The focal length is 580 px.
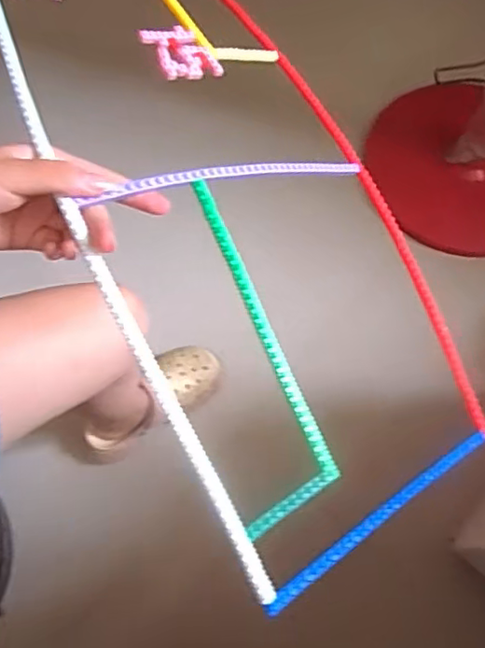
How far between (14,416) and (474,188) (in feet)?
3.276

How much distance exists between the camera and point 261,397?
106.3 cm

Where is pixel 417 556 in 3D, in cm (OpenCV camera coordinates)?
(31.1, 41.2, 103.8)

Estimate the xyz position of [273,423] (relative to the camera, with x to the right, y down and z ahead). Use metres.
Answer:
(0.057, 0.177, 1.047)

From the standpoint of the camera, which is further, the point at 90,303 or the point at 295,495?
the point at 90,303

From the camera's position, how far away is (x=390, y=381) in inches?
45.99

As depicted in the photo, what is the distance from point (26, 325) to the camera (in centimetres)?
53.8

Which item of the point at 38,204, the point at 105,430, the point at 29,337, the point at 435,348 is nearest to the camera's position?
the point at 38,204

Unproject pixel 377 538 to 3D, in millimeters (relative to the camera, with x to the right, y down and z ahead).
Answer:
(249, 393, 1075)

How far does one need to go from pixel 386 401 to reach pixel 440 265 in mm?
291

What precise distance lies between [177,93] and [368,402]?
2.659 feet

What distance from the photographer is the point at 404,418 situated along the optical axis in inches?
44.95

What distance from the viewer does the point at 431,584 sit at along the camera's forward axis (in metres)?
1.009

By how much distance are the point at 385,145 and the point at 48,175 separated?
104.7 cm

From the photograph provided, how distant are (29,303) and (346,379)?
0.782 meters

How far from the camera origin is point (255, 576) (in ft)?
1.091

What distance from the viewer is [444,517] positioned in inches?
40.56

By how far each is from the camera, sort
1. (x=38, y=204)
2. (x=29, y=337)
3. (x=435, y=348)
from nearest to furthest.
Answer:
(x=38, y=204) < (x=29, y=337) < (x=435, y=348)

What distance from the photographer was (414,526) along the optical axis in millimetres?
1052

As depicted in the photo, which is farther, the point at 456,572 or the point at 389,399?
the point at 389,399

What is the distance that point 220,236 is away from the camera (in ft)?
1.258

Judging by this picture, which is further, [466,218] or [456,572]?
[466,218]

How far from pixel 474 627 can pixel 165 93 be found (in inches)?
49.70
